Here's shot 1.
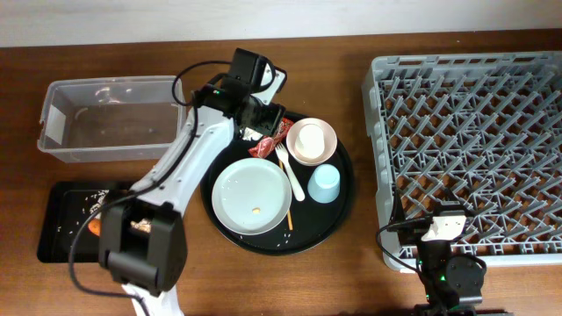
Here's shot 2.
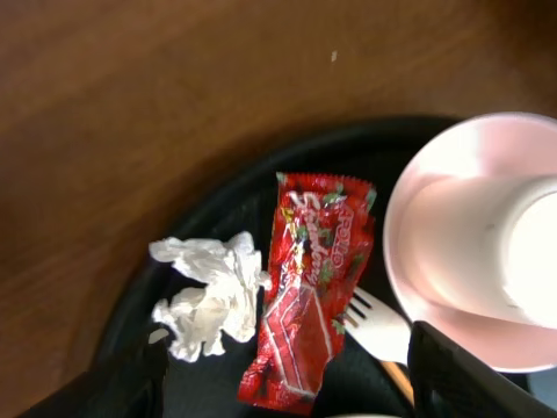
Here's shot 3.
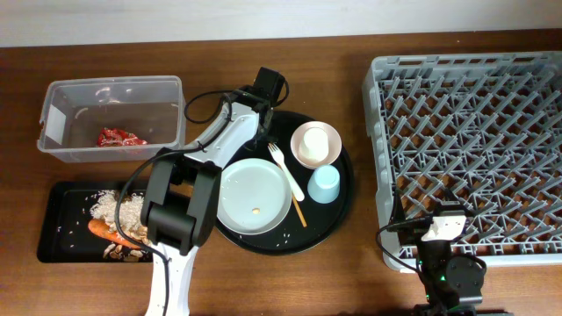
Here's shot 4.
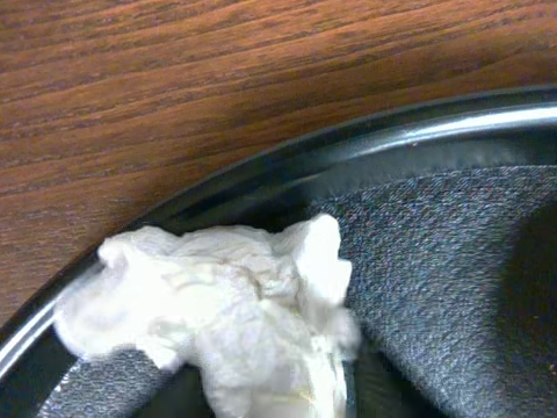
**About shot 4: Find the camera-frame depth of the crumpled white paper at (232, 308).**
8.0 centimeters

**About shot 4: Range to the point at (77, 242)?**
11.1 centimeters

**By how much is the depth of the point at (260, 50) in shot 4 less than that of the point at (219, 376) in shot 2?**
12.3 centimeters

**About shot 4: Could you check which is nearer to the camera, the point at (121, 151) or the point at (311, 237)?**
the point at (311, 237)

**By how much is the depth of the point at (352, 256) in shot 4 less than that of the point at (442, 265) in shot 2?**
7.3 centimeters

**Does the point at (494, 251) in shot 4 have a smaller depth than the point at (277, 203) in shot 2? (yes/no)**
yes

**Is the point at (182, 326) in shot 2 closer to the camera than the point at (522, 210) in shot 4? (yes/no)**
no

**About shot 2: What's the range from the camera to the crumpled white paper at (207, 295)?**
20.7 centimeters

